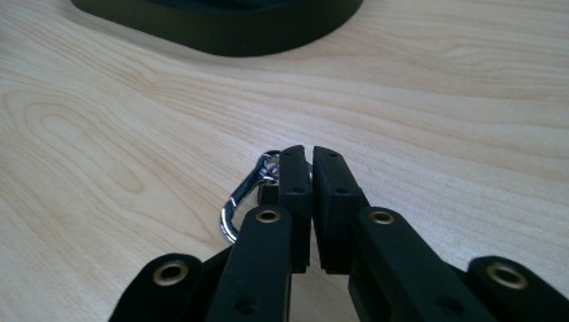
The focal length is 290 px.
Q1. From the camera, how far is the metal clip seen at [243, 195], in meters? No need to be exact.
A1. 0.11 m.

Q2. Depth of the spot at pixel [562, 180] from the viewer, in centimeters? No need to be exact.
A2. 11 cm.

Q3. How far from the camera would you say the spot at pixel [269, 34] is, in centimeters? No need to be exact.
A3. 17 cm.

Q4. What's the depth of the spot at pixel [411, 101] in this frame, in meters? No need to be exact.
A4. 0.15 m.

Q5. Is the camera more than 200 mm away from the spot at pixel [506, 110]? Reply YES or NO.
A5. NO.

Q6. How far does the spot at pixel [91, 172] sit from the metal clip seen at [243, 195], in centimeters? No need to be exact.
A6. 10 cm.

